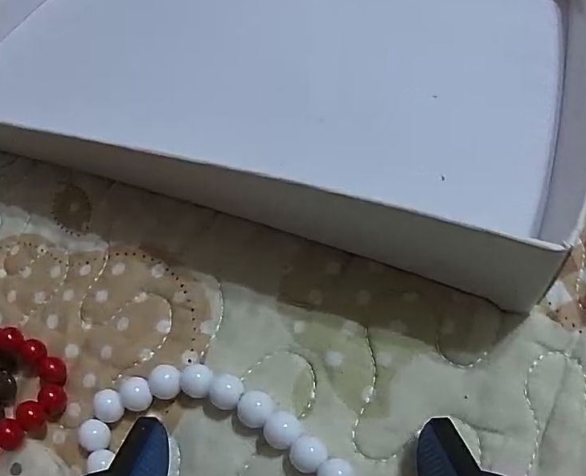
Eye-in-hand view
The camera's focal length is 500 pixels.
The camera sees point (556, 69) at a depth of 0.19 metres.
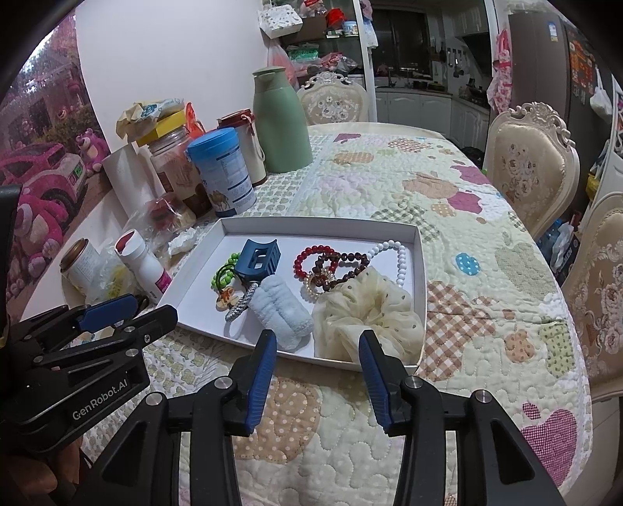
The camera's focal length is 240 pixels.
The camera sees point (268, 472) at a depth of 0.17 metres.
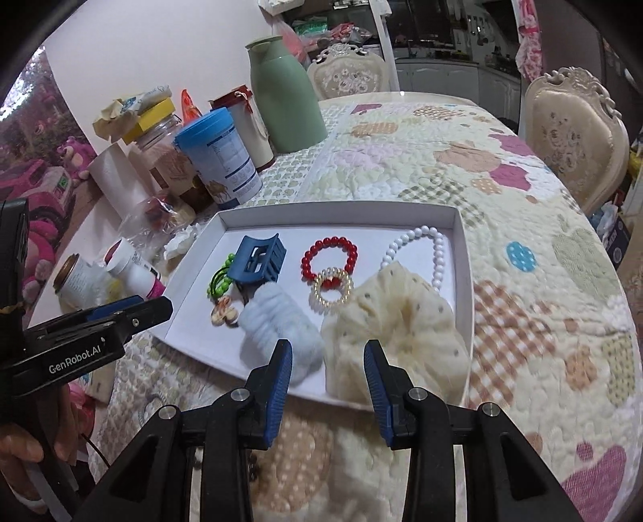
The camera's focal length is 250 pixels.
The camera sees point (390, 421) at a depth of 0.07 metres.
